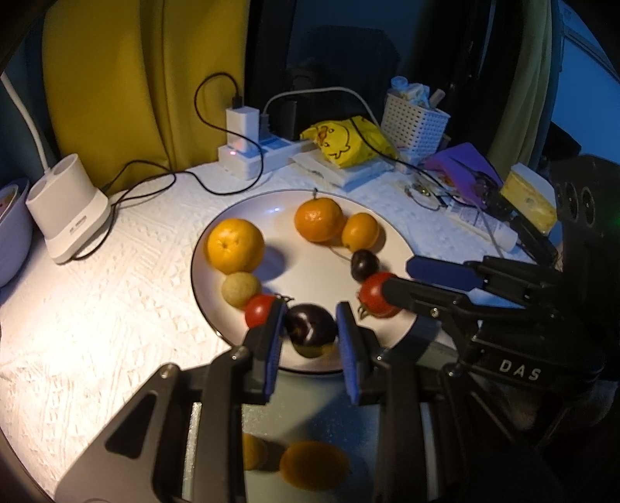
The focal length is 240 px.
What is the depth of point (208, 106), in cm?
24.4
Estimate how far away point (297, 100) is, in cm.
27.9
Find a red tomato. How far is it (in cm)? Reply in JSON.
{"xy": [259, 310], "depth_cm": 13.6}
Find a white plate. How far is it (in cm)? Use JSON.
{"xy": [310, 271], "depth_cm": 19.4}
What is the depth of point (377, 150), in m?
0.302
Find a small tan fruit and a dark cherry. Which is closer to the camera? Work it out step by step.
Small tan fruit: at (241, 289), depth ≈ 14.9 cm
Dark cherry: at (310, 324), depth ≈ 10.7 cm
Comparison: 10.7 < 14.9
Answer: dark cherry
